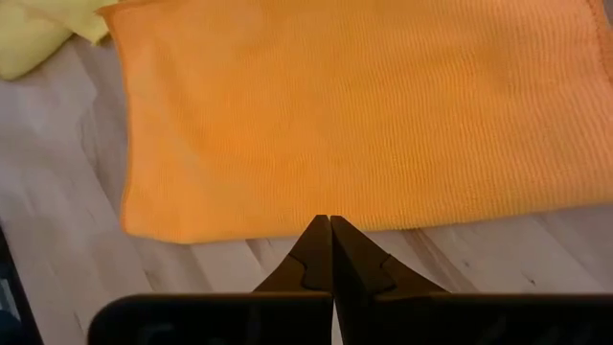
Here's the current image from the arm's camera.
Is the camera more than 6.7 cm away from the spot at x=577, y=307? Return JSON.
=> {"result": false}
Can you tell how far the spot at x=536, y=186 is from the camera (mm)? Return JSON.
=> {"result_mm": 146}
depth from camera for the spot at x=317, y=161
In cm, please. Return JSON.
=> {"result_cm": 19.0}
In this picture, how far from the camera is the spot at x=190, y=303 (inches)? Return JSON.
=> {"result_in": 1.4}
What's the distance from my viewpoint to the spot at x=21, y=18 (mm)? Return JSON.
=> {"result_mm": 279}
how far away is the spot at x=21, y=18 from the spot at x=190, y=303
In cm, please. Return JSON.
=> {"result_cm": 37.8}
